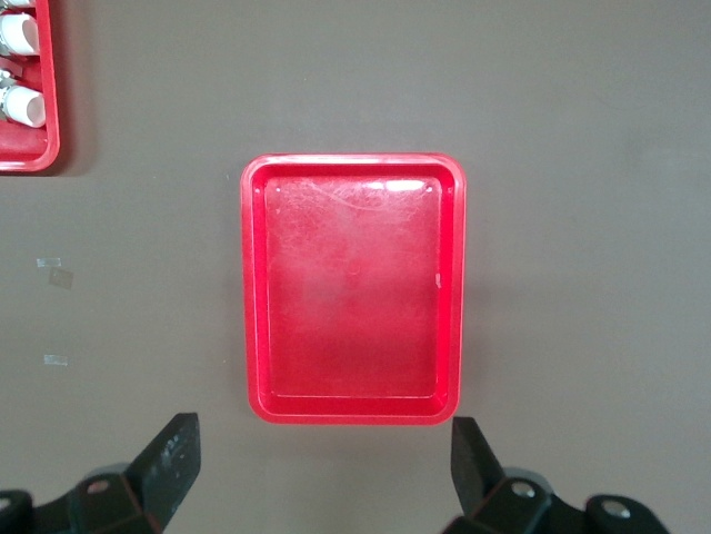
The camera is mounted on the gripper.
The red tray located at x=353, y=236: how wide, in cm? 26.4
Work out how far the red tray located at x=353, y=236 is from the camera's viewpoint. Measure in cm. 53.8
